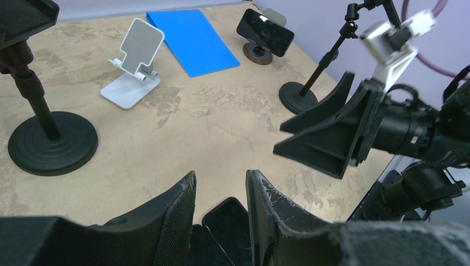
**Counting pixel rows from the top of the image, which of the thin dark phone at (225, 221) or the black phone at (256, 29) has the higher row index?
1: the thin dark phone 2: the black phone**
1

**If the photo is cropped starting at the upper edge, would the black phone at (256, 29) be removed before the thin dark phone at (225, 221)?
1: yes 2: no**
1

**Is `depth(the thin dark phone at (225, 221)) - depth(the black phone at (256, 29))` negative or positive?
1: negative 2: positive**
1

